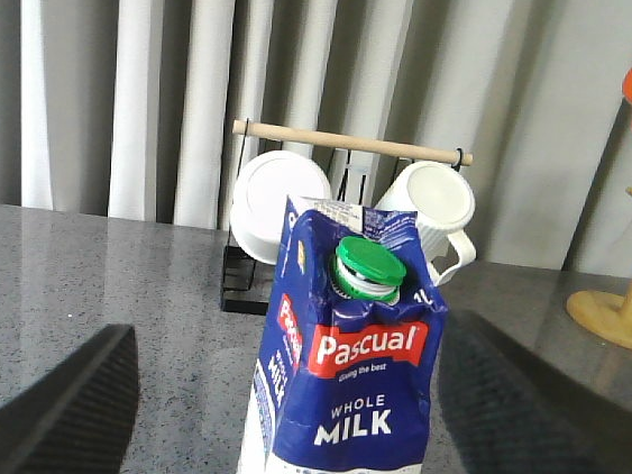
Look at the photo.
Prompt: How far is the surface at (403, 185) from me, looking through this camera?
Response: About 19.7 inches

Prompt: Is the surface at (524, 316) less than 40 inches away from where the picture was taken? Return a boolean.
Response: True

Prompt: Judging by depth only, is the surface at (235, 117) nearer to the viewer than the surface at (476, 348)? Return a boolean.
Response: False

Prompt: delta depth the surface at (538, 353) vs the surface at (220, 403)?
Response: About 6.2 inches

